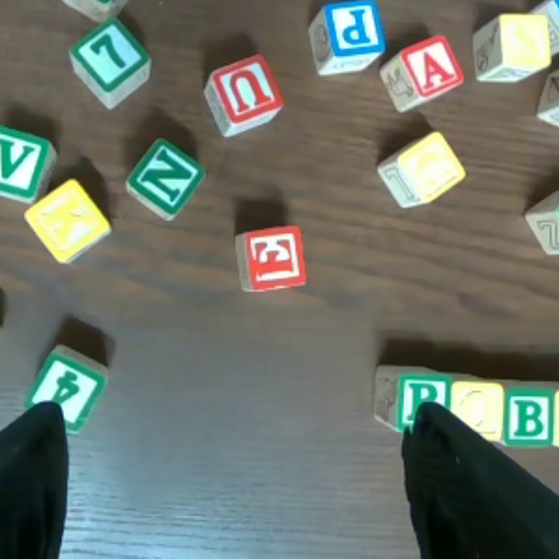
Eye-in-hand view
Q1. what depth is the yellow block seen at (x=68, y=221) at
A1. Depth: 294 millimetres.

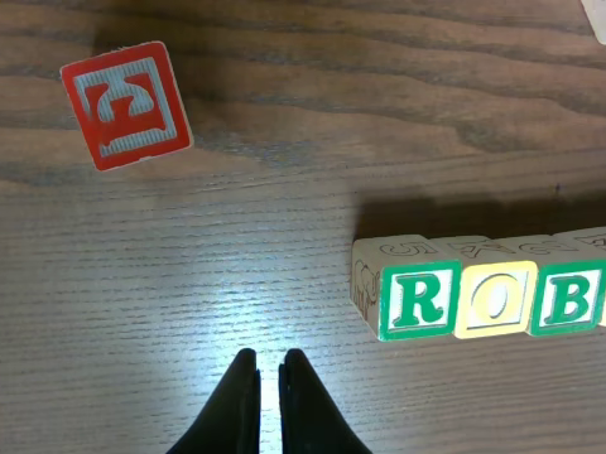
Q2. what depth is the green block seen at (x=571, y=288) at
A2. Depth: 152 millimetres.

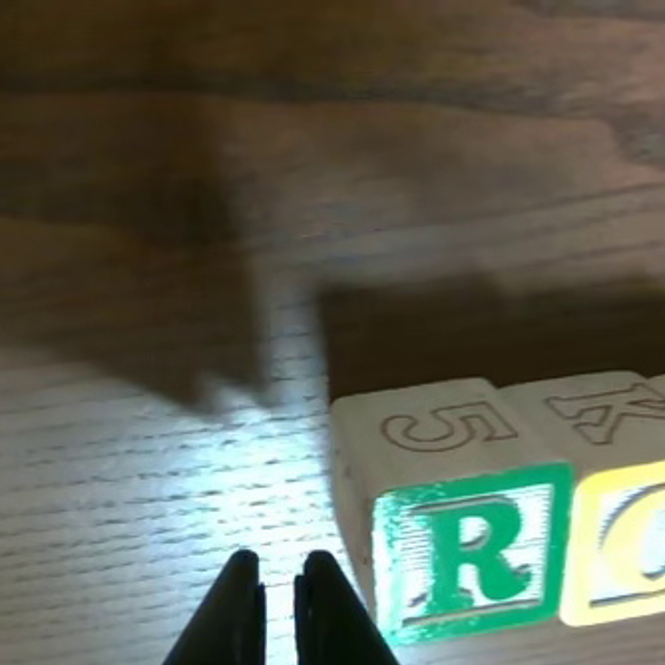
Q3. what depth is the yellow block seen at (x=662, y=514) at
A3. Depth: 100 millimetres.

